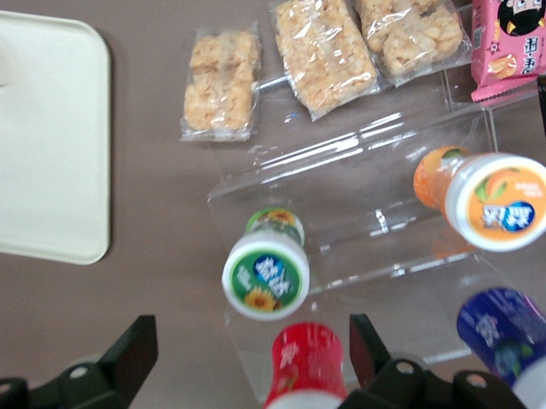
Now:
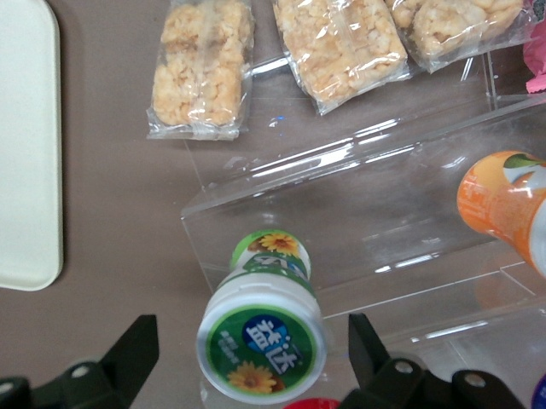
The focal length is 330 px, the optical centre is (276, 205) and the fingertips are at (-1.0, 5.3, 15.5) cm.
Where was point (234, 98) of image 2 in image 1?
[246, 109]
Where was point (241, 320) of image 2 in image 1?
[252, 259]
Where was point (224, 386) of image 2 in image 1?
[242, 305]
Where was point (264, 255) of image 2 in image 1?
[268, 222]
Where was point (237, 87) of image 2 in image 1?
[248, 100]
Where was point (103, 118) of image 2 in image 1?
[144, 125]
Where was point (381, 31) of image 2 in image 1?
[357, 57]
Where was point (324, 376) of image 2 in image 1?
[312, 307]
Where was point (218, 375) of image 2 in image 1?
[238, 298]
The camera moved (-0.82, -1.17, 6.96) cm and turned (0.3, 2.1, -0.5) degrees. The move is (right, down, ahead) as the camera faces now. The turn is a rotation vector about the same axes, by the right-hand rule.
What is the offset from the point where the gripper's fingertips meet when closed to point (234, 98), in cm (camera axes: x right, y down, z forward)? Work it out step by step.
Match in image 1: (246, 109)
Lens distortion: small
Corrected for the turn = (246, 109) rotated by (-0.3, -2.1, 0.5) degrees = (235, 110)
Shift in y = 110 - 98 = 12 px
Pixels from centre = 110 - 205 = -95 px
Depth = (focal length * move down - pixels from centre * move ahead) / shift = (330 * (-1.17) - (-95) * 6.96) / 12 = (-386.1 - (-661.2)) / 12 = 275.1 / 12 = 22.9 cm
Right of the camera = (x - centre x) * depth / focal length = (234 - 276) * 22.9 / 330 = -2.9 cm
Down from the camera = (y - centre y) * depth / focal length = (98 - 205) * 22.9 / 330 = -7.4 cm
Offset = (right, down, depth) - fingertips = (-2.9, -7.4, 22.9) - (-1.0, 5.3, 15.5) = (-1.9, -12.7, 7.4) cm
If I closed now, would that point be between the fingertips? no
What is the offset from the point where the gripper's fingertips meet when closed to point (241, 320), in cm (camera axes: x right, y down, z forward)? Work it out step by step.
Match in image 1: (252, 259)
Lens distortion: small
Corrected for the turn = (252, 259) rotated by (-0.3, -2.1, 0.5) degrees = (239, 261)
Shift in y = 261 - 320 = -59 px
Pixels from centre = 261 - 205 = 56 px
Depth = (focal length * move down - pixels from centre * move ahead) / shift = (330 * (-1.17) - 56 * 6.96) / (-59) = (-386.1 - 389.76) / (-59) = -775.86 / (-59) = 13.2 cm
Right of the camera = (x - centre x) * depth / focal length = (241 - 276) * 13.2 / 330 = -1.4 cm
Down from the camera = (y - centre y) * depth / focal length = (320 - 205) * 13.2 / 330 = 4.6 cm
Offset = (right, down, depth) - fingertips = (-1.4, 4.6, 13.2) - (-1.0, 5.3, 15.5) = (-0.4, -0.7, -2.3) cm
If I closed now, would that point be between the fingertips? yes
